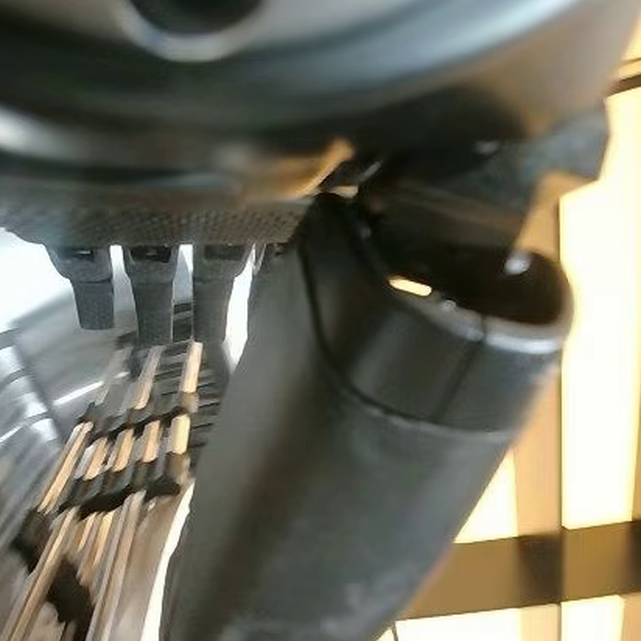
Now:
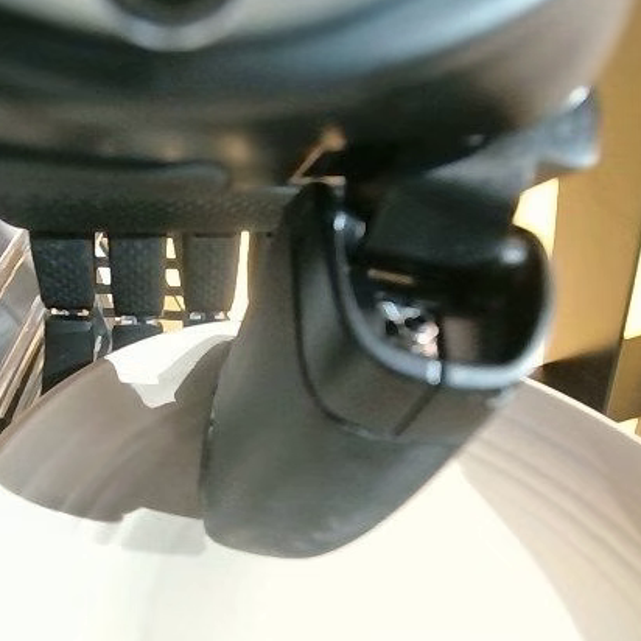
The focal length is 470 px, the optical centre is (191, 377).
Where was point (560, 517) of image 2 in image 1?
out of view
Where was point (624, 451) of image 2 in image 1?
out of view
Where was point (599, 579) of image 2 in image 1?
out of view
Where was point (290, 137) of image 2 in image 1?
on the gripper
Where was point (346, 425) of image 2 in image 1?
on the gripper
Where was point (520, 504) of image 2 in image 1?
out of view
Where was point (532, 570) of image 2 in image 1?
out of view
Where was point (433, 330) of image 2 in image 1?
moved
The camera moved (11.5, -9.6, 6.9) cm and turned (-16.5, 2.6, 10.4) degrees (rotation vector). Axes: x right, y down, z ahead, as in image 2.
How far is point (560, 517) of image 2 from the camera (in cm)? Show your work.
In image 1: out of view, so can't triangulate
Estimated depth ≈ 12.7 cm
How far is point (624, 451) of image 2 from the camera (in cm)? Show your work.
In image 1: out of view, so can't triangulate
Estimated depth ≈ 12.1 cm
